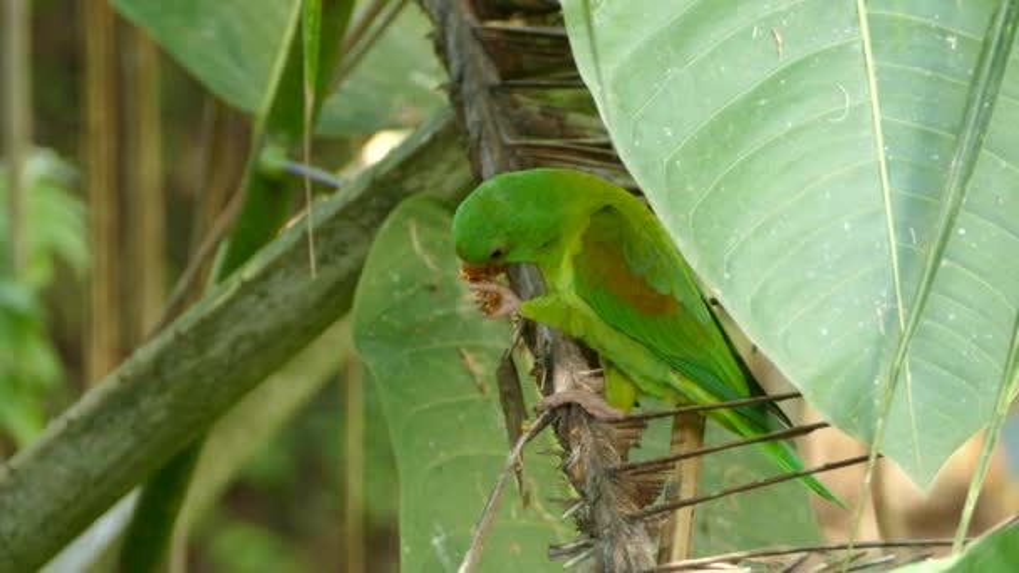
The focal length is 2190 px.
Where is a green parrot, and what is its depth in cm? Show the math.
Pixel: (614, 294)
Endpoints: (483, 183), (838, 501)
Span in pixels = sqrt((838 - 483)^2 + (501 - 183)^2) = 477 px
Physical span ≈ 18.0 cm
Distance from the camera = focal length * physical span / span in pixels = 2190 * 18.0 / 477 = 82.6 cm
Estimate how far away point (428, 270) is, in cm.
84.6
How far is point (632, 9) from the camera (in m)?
0.628
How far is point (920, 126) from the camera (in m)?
0.601
